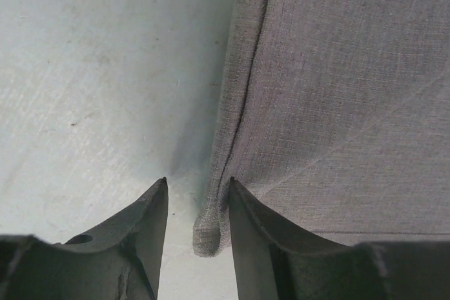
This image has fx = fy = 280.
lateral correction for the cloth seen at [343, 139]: right
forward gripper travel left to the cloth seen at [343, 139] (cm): 3
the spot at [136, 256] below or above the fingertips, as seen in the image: below
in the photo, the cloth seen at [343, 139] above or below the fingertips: above
